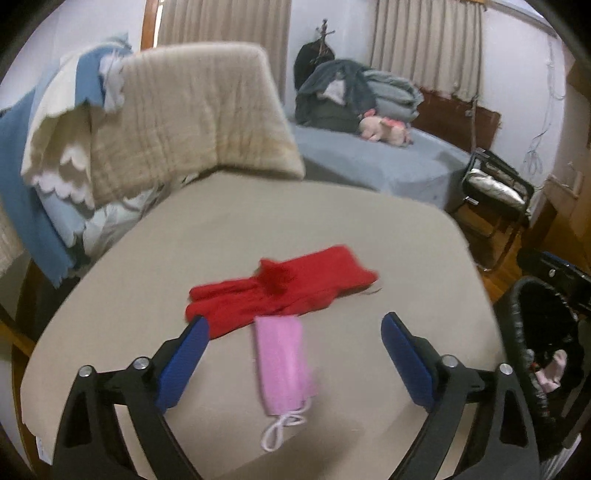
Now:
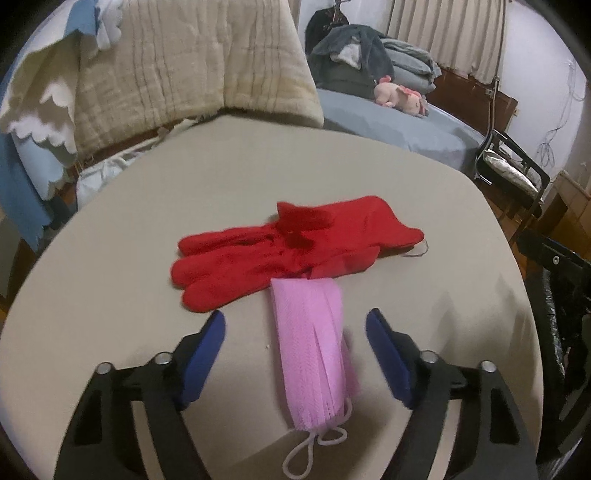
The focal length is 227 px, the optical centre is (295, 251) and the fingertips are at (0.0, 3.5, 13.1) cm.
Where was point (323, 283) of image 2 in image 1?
[289, 318]
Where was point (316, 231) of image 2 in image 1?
[287, 280]
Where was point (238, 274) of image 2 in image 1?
[231, 313]
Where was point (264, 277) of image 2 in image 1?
[250, 315]
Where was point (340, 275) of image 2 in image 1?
[304, 313]
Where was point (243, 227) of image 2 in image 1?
[235, 279]
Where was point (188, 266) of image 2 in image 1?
[197, 308]
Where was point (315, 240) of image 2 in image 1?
[287, 287]
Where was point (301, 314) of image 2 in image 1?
[273, 339]
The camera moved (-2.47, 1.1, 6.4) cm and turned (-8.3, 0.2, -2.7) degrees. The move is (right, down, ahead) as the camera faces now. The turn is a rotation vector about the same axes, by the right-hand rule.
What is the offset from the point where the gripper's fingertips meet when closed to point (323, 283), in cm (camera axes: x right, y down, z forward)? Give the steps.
Match in image 1: (289, 318)
Lens distortion: small
With the camera's turn undone = (289, 318) rotated by (8.3, -0.2, 2.7) degrees = (286, 283)
Parallax in x = 286 - 323 = -37 px
Pixels from centre = 286 - 295 = -9 px
Depth = (focal length × move right - pixels from centre × move ahead) / parallax = (227 × (-2.47) - (-9) × 6.4) / (-37) = (-560.69 - (-57.6)) / (-37) = -503.09 / (-37) = 13.6 cm
Right of the camera = (x - centre x) × depth / focal length = (323 - 295) × 13.6 / 227 = 1.7 cm
Down from the camera = (y - centre y) × depth / focal length = (283 - 251) × 13.6 / 227 = 1.9 cm
Offset = (right, down, depth) - fingertips = (1.7, 1.9, 13.6) - (0.0, 3.5, 13.1) = (1.7, -1.6, 0.5) cm
Between the fingers? maybe
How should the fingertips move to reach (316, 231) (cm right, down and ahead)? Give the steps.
Match in image 1: (287, 280)
Lens distortion: small
With the camera's turn undone = (287, 280) rotated by (8.3, -0.2, 2.7) degrees = (286, 247)
Parallax in x = 286 - 316 = -30 px
Pixels from centre = 286 - 295 = -9 px
Depth = (focal length × move right - pixels from centre × move ahead) / parallax = (227 × (-2.47) - (-9) × 6.4) / (-30) = (-560.69 - (-57.6)) / (-30) = -503.09 / (-30) = 16.8 cm
Right of the camera = (x - centre x) × depth / focal length = (316 - 295) × 16.8 / 227 = 1.6 cm
Down from the camera = (y - centre y) × depth / focal length = (231 - 251) × 16.8 / 227 = -1.5 cm
Offset = (right, down, depth) - fingertips = (1.6, -1.5, 16.8) - (0.0, 3.5, 13.1) = (1.6, -5.0, 3.7) cm
Between the fingers? no
